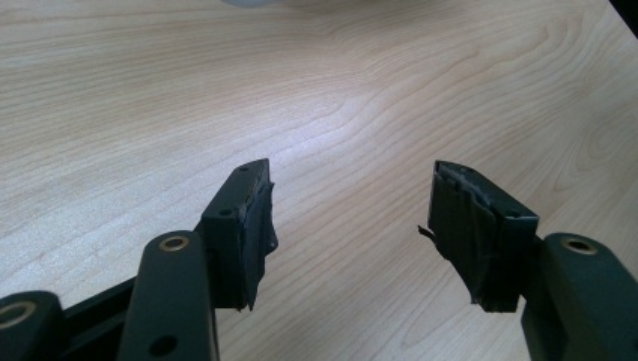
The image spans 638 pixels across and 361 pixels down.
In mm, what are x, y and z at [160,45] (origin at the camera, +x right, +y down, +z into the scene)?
(-82, -69, 167)

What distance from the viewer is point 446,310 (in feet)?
0.594

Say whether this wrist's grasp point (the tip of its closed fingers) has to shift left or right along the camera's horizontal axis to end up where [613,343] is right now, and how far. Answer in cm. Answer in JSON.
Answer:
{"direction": "right", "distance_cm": 3.1}

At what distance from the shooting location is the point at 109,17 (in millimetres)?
162

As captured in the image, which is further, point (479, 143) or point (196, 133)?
point (479, 143)

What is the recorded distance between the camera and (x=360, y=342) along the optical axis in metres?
0.157

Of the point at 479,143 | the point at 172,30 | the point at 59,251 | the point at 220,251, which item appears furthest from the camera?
the point at 479,143

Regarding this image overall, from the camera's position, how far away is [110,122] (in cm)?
14.6

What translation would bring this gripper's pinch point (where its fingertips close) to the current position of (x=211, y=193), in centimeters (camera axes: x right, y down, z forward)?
(-6.0, 0.4, 4.1)

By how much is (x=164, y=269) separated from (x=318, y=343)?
0.358ft

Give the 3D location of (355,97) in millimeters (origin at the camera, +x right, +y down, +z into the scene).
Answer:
(23, -53, 207)

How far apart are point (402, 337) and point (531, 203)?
0.494 feet

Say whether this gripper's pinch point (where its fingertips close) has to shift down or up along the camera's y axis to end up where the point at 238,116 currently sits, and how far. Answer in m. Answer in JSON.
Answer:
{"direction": "up", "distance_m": 0.036}

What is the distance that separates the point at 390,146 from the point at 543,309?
147mm

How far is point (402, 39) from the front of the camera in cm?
24.4

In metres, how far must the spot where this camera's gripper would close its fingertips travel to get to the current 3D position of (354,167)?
0.078

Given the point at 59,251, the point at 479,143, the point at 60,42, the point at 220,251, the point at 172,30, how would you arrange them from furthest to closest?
1. the point at 479,143
2. the point at 172,30
3. the point at 60,42
4. the point at 59,251
5. the point at 220,251

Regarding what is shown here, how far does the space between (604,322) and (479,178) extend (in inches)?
1.75

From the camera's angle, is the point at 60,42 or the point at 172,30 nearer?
the point at 60,42

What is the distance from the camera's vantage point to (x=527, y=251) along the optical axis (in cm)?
7.1

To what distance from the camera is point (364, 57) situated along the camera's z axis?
0.222 metres

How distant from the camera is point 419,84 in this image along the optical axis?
0.234 m

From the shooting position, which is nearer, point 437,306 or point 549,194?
point 437,306

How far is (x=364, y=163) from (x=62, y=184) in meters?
0.145

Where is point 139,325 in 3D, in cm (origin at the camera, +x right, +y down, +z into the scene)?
(-2.7, 2.2, 4.9)

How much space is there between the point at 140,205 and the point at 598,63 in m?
0.471

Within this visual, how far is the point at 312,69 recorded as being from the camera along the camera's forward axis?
20.0 cm
